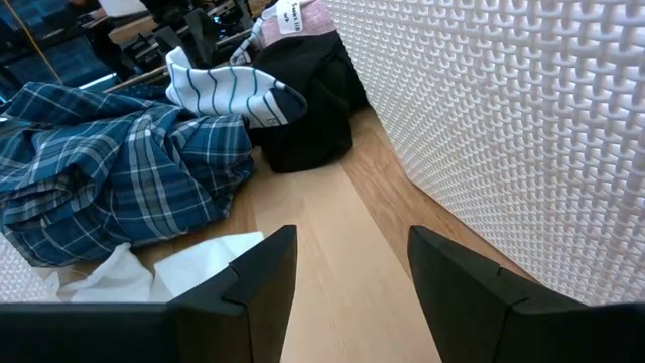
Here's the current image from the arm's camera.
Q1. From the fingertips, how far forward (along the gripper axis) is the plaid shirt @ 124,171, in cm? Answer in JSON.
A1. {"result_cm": 14.3}

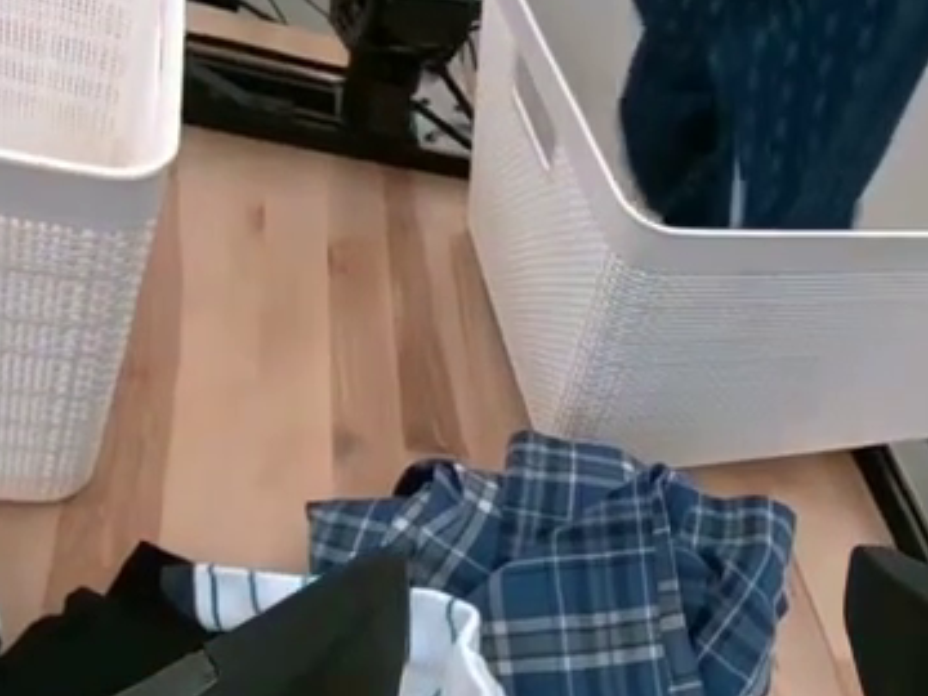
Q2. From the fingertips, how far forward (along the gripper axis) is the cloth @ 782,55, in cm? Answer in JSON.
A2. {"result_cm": 34.3}

